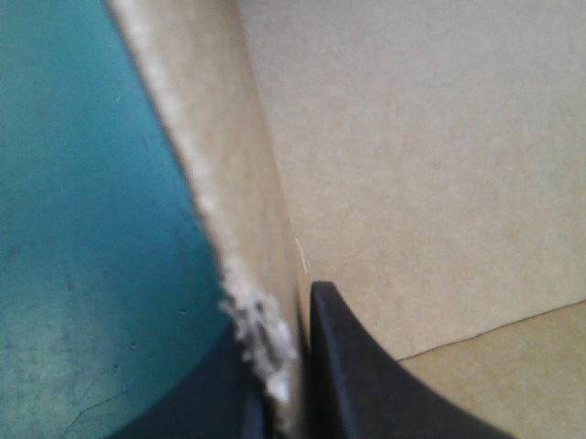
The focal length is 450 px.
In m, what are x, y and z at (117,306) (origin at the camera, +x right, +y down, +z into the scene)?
(-0.091, 0.059, 0.242)

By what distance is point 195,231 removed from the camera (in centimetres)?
25.0

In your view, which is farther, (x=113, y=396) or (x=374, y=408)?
(x=113, y=396)

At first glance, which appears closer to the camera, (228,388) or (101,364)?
(228,388)

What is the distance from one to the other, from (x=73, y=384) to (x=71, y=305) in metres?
0.040

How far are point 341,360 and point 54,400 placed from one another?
0.216 meters

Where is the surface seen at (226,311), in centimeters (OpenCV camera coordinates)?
(-3.4, 6.2, 24.7)

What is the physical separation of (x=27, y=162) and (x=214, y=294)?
0.403 feet

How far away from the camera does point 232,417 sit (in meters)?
0.063

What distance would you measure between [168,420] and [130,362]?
0.198 m

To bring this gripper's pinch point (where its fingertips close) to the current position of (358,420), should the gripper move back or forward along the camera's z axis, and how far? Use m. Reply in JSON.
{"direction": "back", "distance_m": 0.059}

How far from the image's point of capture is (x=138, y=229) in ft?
0.811

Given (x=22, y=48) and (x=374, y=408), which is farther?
(x=22, y=48)

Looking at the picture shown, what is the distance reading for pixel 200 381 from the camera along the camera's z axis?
2.90 inches

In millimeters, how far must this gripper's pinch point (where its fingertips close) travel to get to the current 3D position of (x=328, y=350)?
37

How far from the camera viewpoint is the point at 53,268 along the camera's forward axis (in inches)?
9.50

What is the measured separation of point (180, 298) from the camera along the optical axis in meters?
0.245

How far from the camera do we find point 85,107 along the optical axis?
0.824ft

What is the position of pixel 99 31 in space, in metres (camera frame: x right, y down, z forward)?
(-0.106, -0.093, 0.256)

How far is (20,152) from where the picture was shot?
0.246m

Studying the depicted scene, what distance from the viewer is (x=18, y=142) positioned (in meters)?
0.246

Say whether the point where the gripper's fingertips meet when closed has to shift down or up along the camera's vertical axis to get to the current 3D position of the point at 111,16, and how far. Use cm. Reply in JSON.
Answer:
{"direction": "up", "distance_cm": 13.4}

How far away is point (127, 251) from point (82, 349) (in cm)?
5.5

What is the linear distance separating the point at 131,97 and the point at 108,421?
0.173 m

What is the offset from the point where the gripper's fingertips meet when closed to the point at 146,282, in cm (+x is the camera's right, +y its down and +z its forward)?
(-7.8, 1.4, 12.5)
